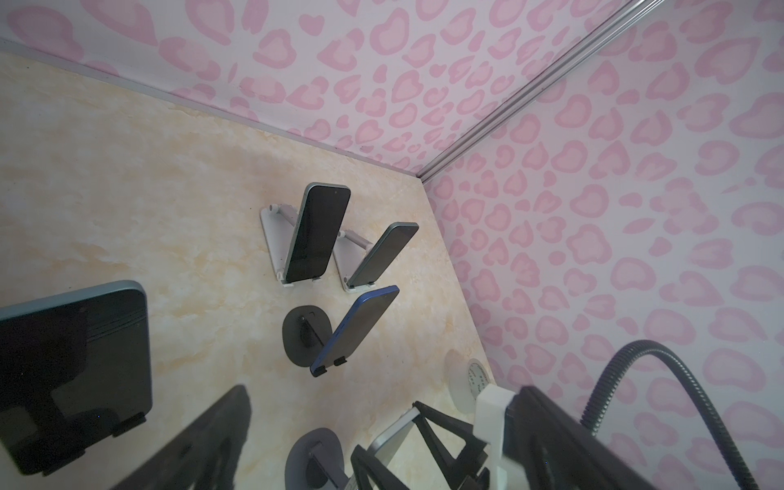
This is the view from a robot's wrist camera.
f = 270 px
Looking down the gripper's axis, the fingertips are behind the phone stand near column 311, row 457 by 13.0 centimeters.
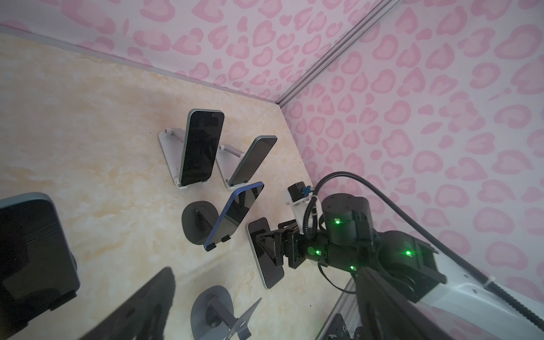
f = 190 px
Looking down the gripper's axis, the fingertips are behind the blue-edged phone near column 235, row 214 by 19.4 centimeters.
